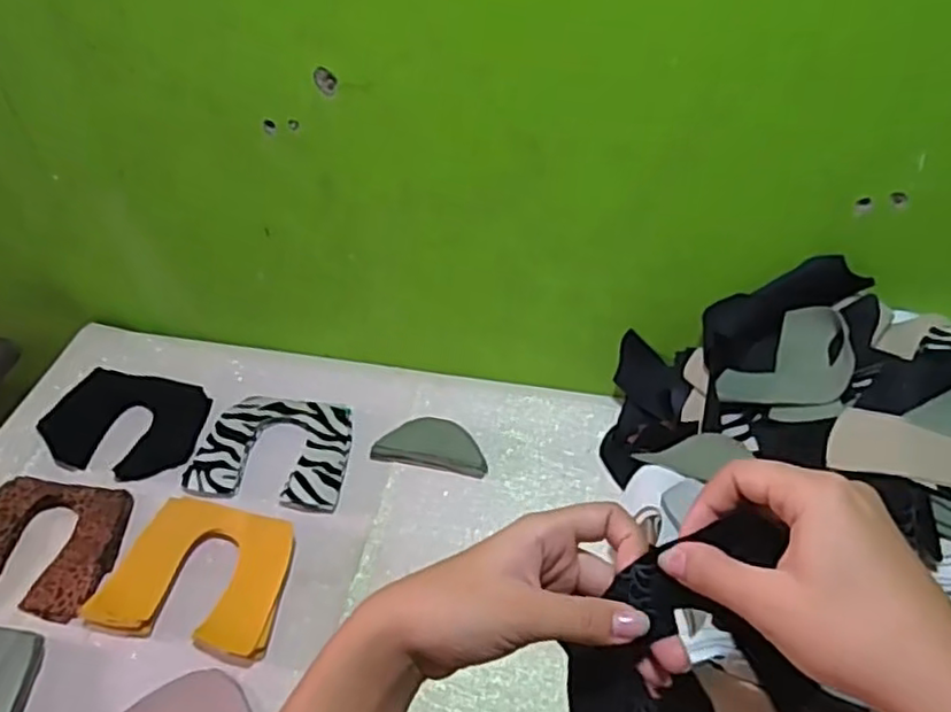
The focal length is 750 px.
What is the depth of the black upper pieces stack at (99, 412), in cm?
80.6
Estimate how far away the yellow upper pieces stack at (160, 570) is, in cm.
66.7
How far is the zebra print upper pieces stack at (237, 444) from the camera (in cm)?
76.6
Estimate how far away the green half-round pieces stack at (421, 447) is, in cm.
77.4
